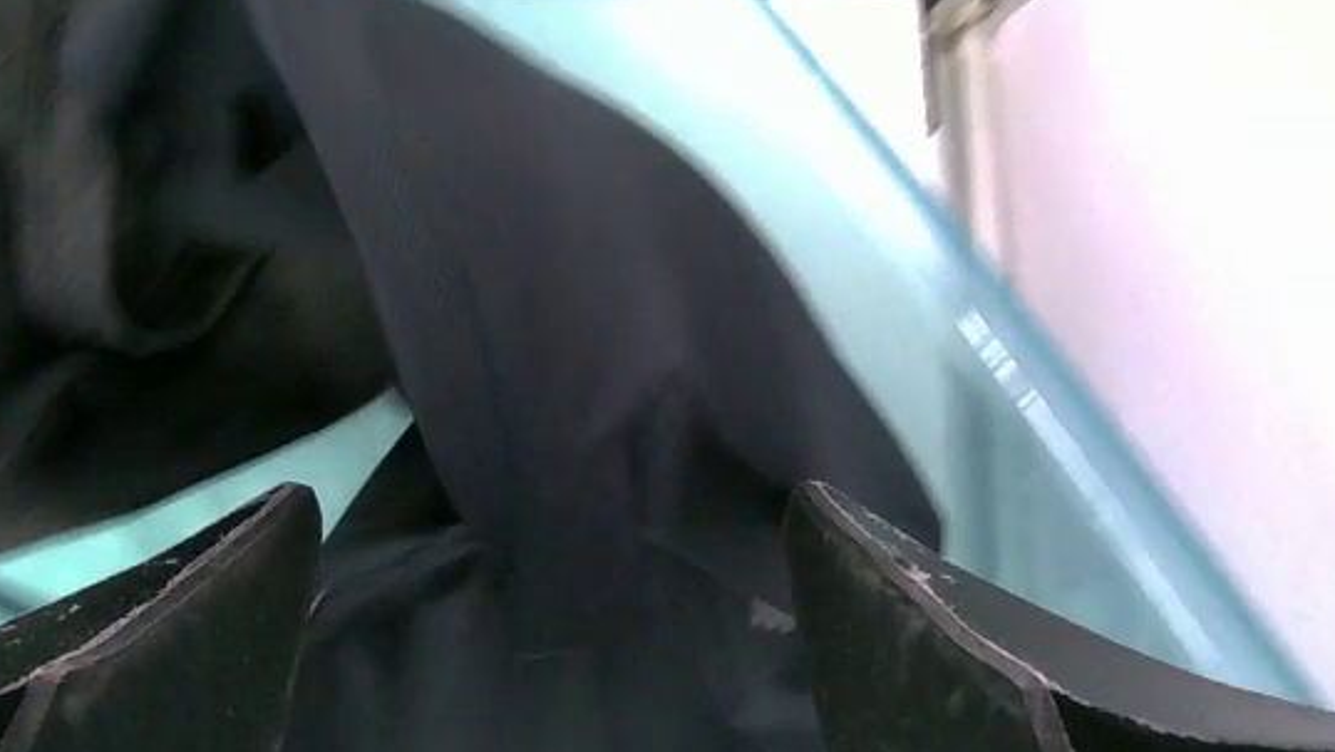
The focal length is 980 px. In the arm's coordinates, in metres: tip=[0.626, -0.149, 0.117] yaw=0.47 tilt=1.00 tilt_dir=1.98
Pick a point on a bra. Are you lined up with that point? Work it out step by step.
Bra: pixel (227, 219)
Where the gripper would land if lowered straight down: (543, 506)
Error right in the image ≈ -0.058 m
Error up in the image ≈ 0.052 m
Image right, in the arm's axes = (cos(yaw), sin(yaw)) = (cos(0.47), sin(0.47)) = (0.892, 0.453)
Image up, in the arm's axes = (-sin(yaw), cos(yaw)) = (-0.453, 0.892)
Move = error right * image right + error up * image up = -0.058 * (0.892, 0.453) + 0.052 * (-0.453, 0.892) = (-0.075, 0.020) m
New position = tip + move = (0.626, -0.149) + (-0.075, 0.020) = (0.551, -0.129) m
Length of the move = sqrt((-0.075)^2 + 0.020^2) = 0.078 m
Lined up (within 0.02 m)? 0.078 >= 0.02, so no
